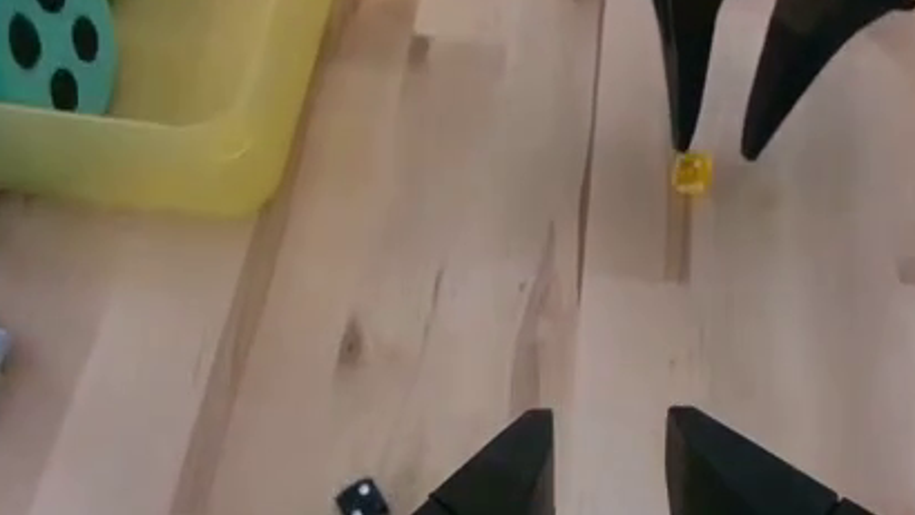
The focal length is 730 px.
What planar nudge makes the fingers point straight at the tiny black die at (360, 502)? Left: 0.071 m, then down: 0.083 m
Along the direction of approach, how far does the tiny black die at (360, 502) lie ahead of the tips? 0.101 m
